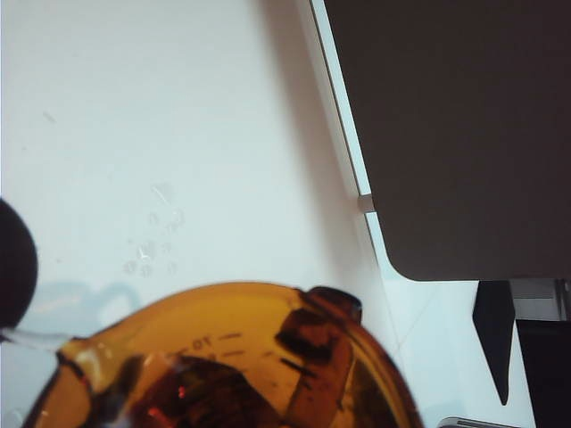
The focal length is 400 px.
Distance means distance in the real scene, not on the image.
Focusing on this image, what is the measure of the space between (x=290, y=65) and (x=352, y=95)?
0.083 metres

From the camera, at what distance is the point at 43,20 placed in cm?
23.0

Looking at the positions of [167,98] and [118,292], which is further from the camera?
[167,98]

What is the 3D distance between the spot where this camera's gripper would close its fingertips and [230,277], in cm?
22.5

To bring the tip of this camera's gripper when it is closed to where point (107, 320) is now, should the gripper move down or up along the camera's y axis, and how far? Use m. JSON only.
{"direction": "down", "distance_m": 0.025}

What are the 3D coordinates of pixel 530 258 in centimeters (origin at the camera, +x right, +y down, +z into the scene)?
(23.4, 4.4, 39.8)

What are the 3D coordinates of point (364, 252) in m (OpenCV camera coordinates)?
(0.091, 0.049, 0.499)

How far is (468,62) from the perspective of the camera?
37.8 cm

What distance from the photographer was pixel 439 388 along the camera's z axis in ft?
2.093

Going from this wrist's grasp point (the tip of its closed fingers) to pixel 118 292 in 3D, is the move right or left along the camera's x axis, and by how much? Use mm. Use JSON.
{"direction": "left", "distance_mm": 94}

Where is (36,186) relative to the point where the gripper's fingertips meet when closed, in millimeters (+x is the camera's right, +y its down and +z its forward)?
(-126, -51, 120)

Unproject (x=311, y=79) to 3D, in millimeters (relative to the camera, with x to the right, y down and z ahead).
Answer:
(24, -149, 454)

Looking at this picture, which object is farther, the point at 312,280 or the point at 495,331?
the point at 495,331

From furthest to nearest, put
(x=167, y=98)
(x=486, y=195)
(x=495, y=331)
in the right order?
(x=495, y=331) → (x=486, y=195) → (x=167, y=98)

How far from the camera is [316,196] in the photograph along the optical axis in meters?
0.430

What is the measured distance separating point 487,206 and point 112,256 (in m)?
0.346

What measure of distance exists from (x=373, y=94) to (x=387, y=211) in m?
0.135

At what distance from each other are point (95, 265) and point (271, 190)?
17.4 centimetres

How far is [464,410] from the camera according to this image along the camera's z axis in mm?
718

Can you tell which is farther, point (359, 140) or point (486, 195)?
point (359, 140)

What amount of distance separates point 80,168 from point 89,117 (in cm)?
3.2

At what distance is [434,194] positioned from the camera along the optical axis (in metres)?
0.437

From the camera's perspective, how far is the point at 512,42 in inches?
13.89

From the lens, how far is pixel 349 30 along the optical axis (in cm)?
44.2

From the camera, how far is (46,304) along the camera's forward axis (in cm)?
21.3

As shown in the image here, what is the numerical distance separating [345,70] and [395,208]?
0.546 feet

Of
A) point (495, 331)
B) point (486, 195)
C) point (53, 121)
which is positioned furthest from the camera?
point (495, 331)
